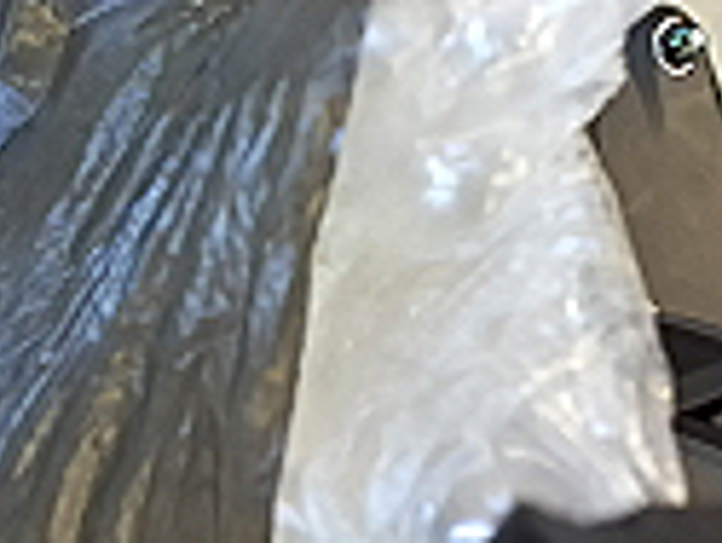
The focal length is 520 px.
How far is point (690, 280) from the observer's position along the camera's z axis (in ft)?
1.746

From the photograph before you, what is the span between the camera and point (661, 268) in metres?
0.516

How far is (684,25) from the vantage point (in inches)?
19.40

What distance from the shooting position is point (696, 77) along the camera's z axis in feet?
1.745

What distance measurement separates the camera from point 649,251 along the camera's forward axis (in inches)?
20.06

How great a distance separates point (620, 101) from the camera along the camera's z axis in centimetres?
49.8

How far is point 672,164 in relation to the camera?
0.529m
